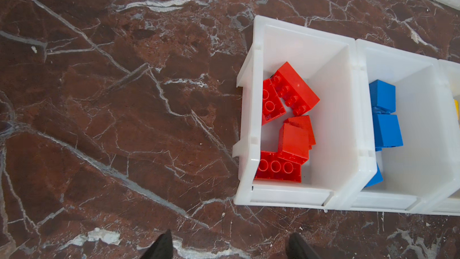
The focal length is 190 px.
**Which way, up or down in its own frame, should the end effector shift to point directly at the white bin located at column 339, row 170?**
In gripper coordinates, pointing straight at the white bin located at column 339, row 170 requires the gripper to move down.

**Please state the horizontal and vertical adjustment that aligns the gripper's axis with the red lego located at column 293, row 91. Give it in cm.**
Shift it 8 cm to the right and 3 cm up.

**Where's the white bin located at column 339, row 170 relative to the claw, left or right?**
Should be right.

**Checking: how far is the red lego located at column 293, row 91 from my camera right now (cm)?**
The camera is 24 cm from the red lego located at column 293, row 91.

